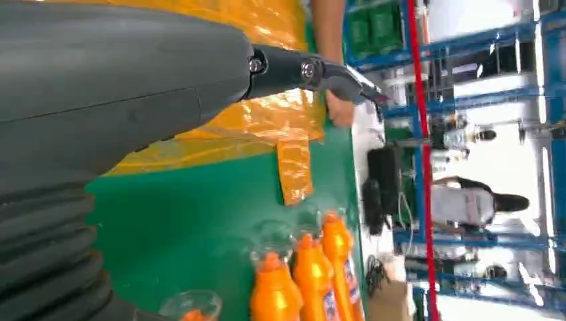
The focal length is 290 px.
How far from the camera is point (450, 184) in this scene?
222.9 cm

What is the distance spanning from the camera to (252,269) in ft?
1.421

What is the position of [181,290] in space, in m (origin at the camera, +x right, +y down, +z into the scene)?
(-0.119, 0.144, 0.317)

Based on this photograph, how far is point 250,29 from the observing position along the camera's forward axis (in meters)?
0.467

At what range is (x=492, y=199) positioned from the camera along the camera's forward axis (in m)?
2.064

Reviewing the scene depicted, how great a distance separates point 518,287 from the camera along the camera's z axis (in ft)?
7.277

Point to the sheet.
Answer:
(254, 114)

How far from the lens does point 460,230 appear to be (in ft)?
7.172

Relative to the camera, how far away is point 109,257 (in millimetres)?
253

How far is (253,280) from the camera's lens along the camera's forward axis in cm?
43.3
